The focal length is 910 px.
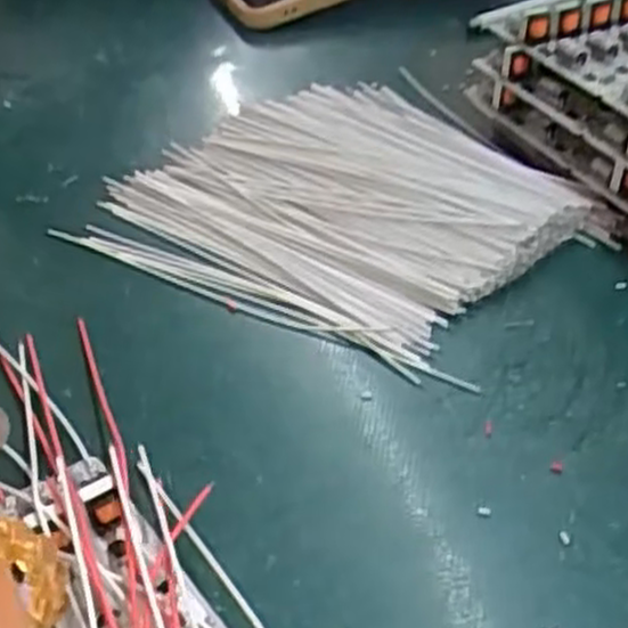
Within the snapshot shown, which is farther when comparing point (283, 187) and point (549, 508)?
point (283, 187)

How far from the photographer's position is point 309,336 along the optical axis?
0.293 m

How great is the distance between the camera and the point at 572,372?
0.900 feet

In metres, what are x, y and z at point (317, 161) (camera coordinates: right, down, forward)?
(0.001, -0.060, 0.359)

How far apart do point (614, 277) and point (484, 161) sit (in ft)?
0.249

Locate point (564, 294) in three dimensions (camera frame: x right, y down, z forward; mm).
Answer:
(82, -6, 300)

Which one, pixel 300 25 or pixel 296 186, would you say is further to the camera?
pixel 300 25

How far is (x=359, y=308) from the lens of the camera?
302 mm

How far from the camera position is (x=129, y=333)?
29.6 centimetres

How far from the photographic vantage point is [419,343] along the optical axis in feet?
0.940

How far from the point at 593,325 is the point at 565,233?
46mm

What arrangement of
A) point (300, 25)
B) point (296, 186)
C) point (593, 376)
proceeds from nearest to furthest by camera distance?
1. point (593, 376)
2. point (296, 186)
3. point (300, 25)

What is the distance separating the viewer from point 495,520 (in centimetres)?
23.6

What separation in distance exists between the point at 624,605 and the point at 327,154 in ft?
0.682

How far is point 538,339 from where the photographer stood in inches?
11.23

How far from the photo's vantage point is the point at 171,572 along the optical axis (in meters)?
0.218

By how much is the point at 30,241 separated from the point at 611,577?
9.57 inches

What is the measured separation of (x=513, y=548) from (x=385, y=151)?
0.179m

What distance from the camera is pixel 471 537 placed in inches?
9.13

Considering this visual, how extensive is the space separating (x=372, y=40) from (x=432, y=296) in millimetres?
207

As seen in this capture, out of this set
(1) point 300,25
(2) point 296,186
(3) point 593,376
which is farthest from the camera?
(1) point 300,25

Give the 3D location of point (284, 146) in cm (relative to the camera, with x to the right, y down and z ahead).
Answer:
(-1.2, -6.7, 37.0)

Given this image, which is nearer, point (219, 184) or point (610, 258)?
point (610, 258)
